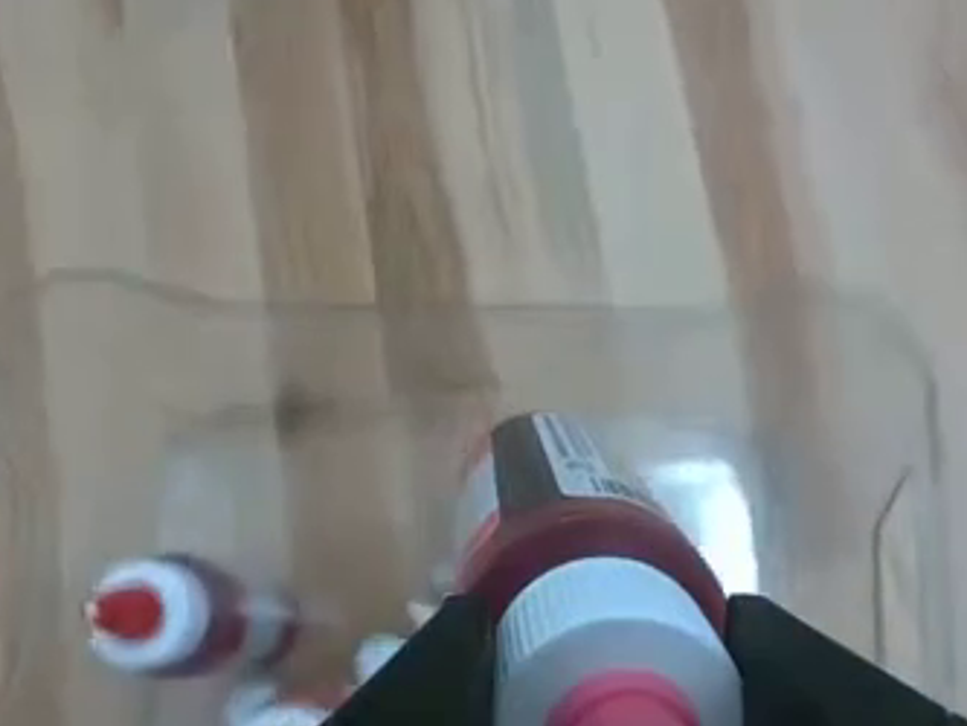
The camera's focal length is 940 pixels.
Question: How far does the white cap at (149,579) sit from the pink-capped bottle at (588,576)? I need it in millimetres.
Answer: About 172 millimetres.

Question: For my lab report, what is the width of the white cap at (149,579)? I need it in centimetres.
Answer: About 3.0 centimetres across.

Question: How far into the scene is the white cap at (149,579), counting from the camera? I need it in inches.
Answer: Its depth is about 9.4 inches.

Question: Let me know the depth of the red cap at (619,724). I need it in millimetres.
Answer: It's about 86 millimetres away.

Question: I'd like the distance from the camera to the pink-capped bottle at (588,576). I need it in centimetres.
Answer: The pink-capped bottle at (588,576) sits about 10.0 centimetres away.

